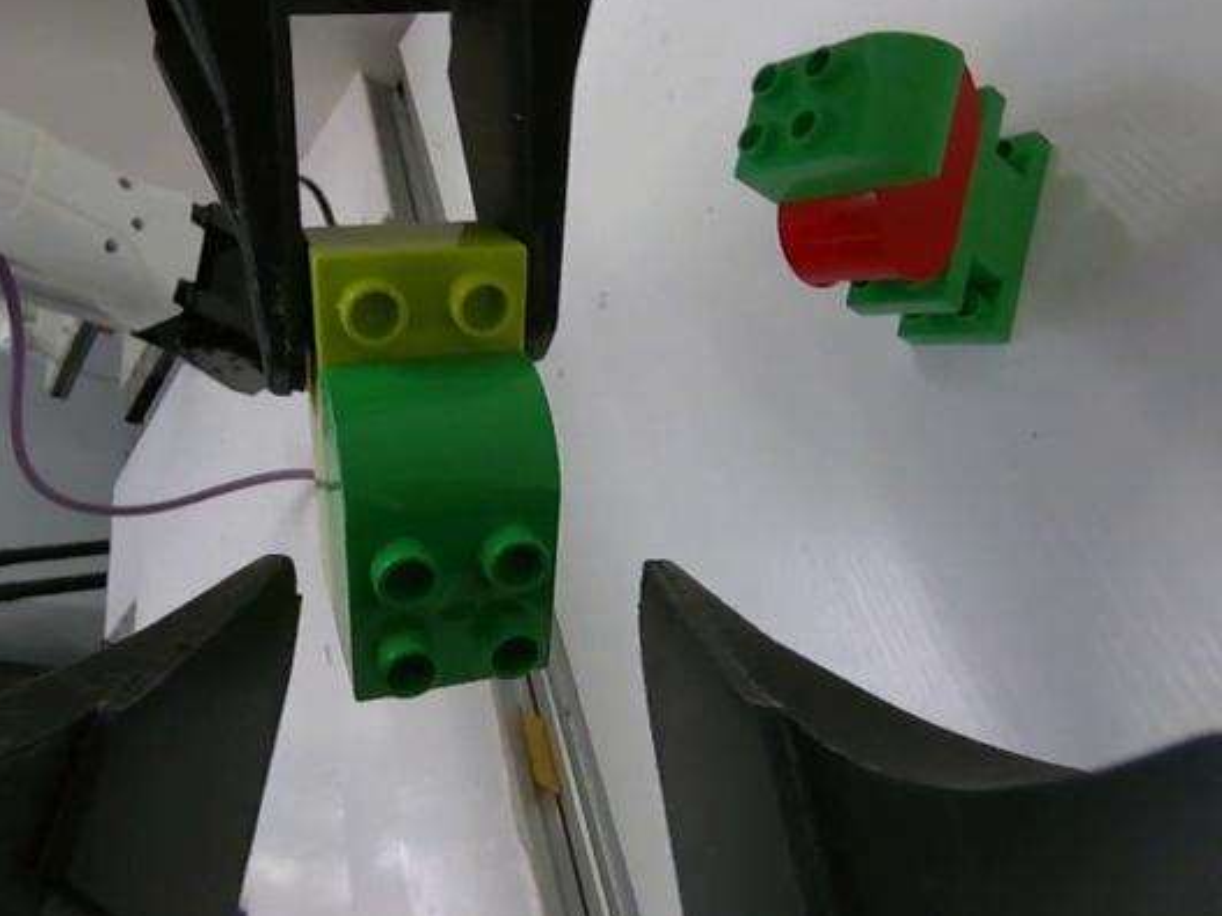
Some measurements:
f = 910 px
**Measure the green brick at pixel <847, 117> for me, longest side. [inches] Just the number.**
2

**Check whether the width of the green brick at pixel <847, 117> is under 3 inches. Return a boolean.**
true

